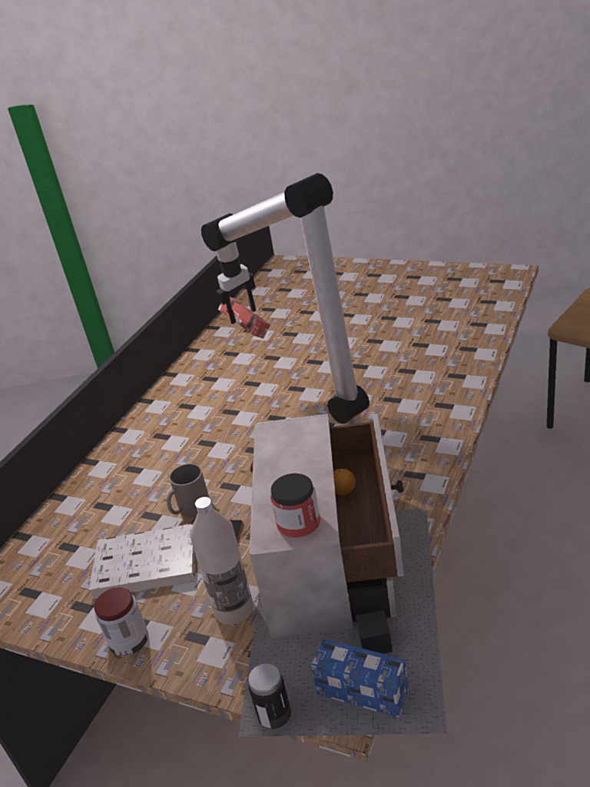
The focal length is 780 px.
**Question:** camera to the block at 374,632 longer than camera to the mug at 187,490?
**Answer:** no

**Question:** what depth is the box at 360,677 at
Tell me briefly.
**Answer:** Estimated at 4.6 feet.

**Question:** How far is the jar at 295,505 away from the block at 374,632? Tell me briefly.
**Answer:** About 1.0 feet.

**Question:** Is pixel 207,390 set back farther from the camera than the jar at 295,505?
**Answer:** yes

